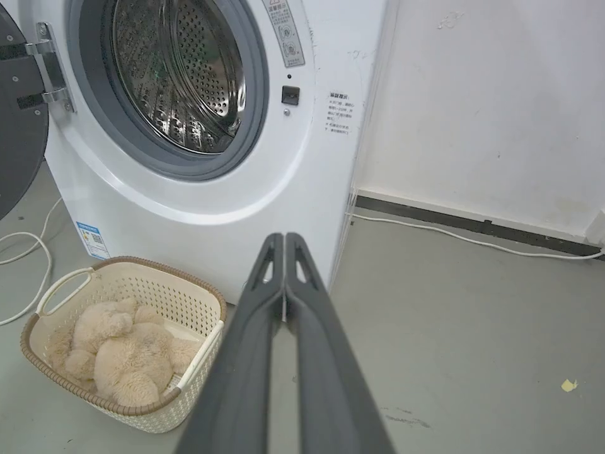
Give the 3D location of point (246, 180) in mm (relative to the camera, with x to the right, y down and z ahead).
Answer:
(-89, -74, 486)

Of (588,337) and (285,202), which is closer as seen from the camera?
(285,202)

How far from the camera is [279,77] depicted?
383mm

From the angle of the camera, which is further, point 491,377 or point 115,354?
point 491,377

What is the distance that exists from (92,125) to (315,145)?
413 millimetres

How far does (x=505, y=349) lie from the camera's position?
683mm

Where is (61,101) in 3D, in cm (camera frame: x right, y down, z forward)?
(-41.6, -21.8, 49.2)

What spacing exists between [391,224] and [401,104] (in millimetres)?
360

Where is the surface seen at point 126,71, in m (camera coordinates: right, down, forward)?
(-0.318, -0.283, 0.531)

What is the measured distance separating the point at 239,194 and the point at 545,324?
0.757 metres

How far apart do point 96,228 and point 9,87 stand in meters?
0.325

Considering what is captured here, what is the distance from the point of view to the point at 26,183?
48.5cm

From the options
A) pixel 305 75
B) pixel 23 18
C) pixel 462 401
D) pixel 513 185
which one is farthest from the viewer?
pixel 513 185

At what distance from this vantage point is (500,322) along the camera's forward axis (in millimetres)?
738

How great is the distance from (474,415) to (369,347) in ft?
0.690

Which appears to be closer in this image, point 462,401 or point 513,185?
point 462,401

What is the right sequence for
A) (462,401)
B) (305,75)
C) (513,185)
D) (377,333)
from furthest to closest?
(513,185) → (377,333) → (462,401) → (305,75)

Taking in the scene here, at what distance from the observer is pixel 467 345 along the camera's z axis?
68.5 cm

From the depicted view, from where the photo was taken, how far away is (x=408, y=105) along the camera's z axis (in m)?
0.842

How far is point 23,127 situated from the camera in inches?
17.62

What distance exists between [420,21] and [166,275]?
2.625ft

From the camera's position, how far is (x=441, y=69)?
0.775m

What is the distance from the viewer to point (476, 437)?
0.540 metres
